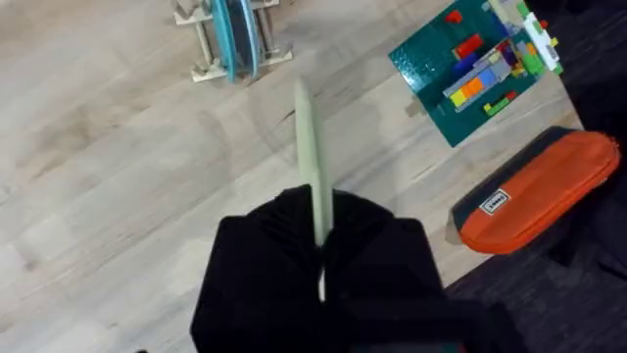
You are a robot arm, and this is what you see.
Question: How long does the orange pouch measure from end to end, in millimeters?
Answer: 231

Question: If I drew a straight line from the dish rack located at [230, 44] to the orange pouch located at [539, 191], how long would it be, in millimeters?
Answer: 409

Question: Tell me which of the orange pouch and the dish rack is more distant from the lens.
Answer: orange pouch

